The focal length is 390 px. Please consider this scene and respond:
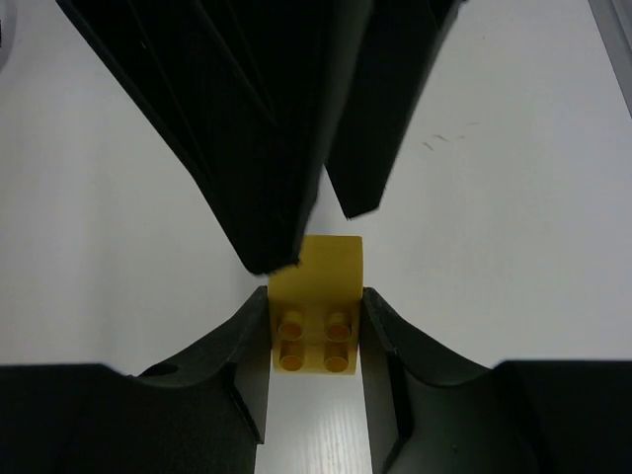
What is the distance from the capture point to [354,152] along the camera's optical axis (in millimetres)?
142

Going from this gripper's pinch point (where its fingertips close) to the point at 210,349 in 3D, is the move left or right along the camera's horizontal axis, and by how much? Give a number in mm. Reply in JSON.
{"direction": "left", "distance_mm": 23}

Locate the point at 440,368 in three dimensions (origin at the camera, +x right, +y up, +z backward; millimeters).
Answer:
(22, -24, -73)

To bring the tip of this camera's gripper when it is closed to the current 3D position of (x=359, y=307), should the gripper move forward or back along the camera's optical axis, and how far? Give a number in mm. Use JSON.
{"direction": "back", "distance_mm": 19}

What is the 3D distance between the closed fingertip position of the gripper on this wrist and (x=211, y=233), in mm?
241

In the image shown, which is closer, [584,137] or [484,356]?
[484,356]

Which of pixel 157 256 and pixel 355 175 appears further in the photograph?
pixel 157 256

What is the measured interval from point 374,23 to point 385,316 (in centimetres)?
9.4

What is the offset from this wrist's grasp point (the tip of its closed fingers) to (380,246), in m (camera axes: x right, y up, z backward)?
(0.057, 0.017, -0.219)

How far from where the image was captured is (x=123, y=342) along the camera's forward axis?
0.338 metres

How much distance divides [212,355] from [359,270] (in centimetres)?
6.0

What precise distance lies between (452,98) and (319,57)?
38.9 centimetres

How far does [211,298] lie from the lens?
1.148 ft

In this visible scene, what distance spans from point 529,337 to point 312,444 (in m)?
0.217

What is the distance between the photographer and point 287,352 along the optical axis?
13.7 cm

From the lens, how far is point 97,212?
36.5cm

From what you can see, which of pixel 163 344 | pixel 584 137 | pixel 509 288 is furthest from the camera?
pixel 584 137

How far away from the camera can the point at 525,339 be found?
13.86 inches

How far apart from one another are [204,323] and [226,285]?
1.49 inches

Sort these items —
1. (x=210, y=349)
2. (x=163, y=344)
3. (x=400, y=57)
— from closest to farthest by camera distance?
(x=210, y=349)
(x=400, y=57)
(x=163, y=344)

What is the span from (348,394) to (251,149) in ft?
0.977

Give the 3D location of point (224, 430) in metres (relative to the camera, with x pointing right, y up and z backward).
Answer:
(-0.018, -0.034, -0.069)

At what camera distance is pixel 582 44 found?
0.436 meters

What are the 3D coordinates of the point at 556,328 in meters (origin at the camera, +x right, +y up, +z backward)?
(0.215, -0.080, -0.356)

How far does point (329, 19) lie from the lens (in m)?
0.064

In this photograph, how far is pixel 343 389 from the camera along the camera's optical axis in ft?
1.101

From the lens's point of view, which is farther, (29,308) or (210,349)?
(29,308)
